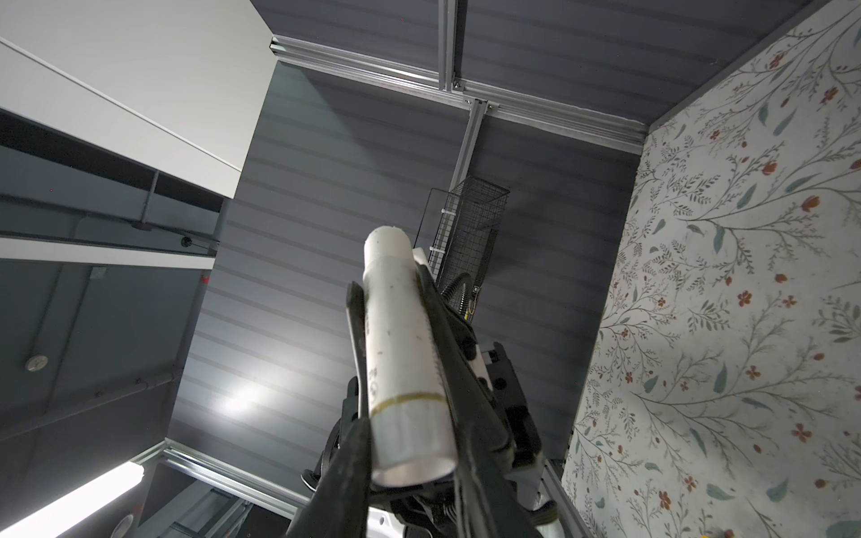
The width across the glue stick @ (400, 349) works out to 2.4 cm.
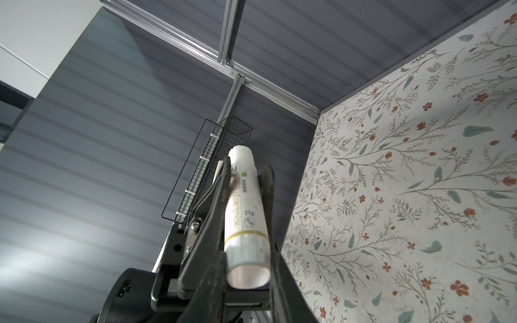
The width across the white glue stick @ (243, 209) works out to 2.3 cm.
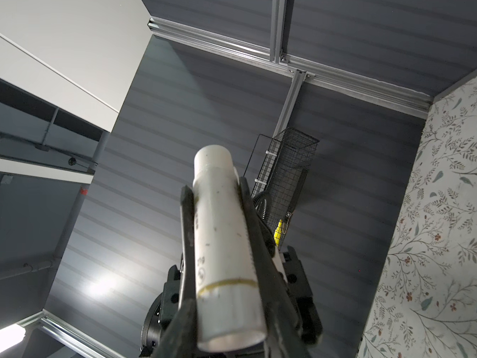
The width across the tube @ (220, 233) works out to 2.3 cm.
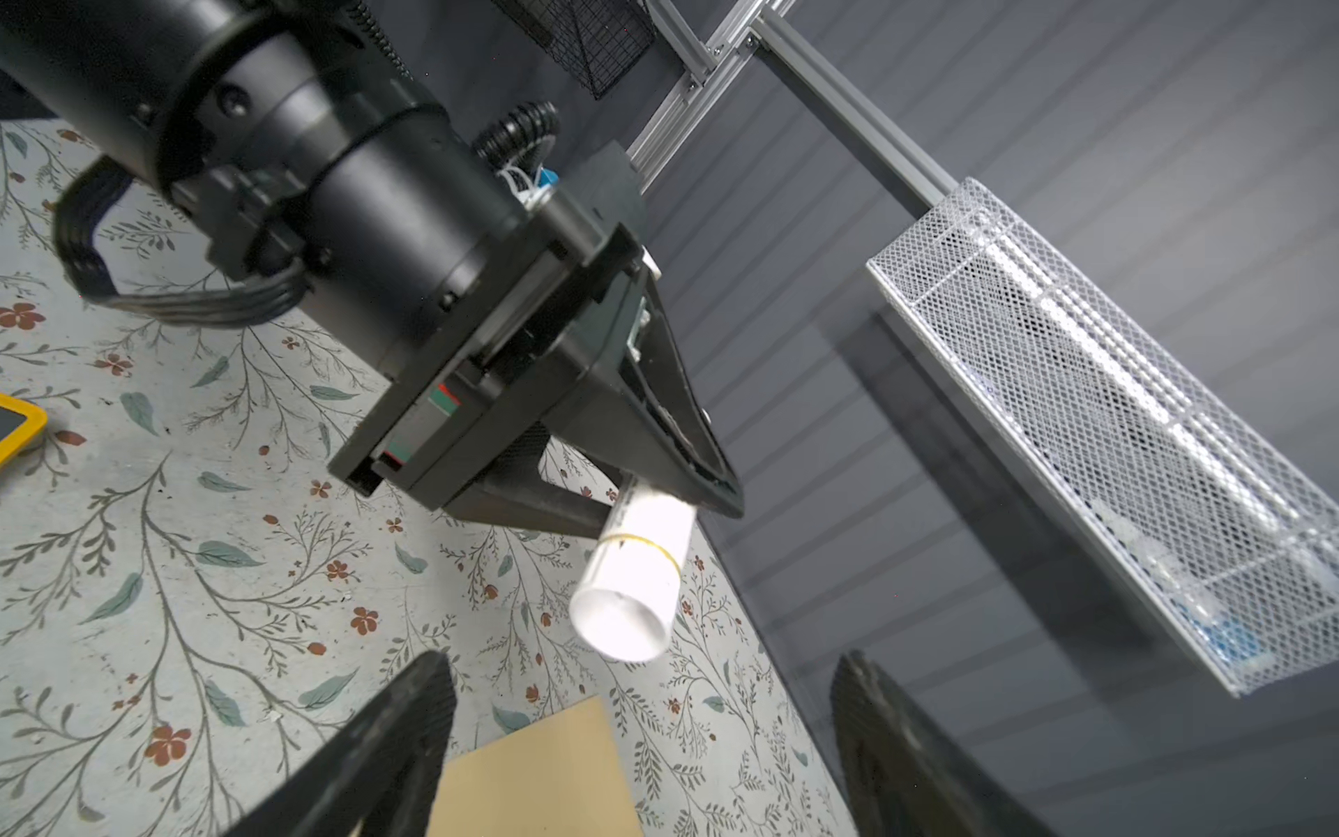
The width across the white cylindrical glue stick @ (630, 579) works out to 2.4 cm.
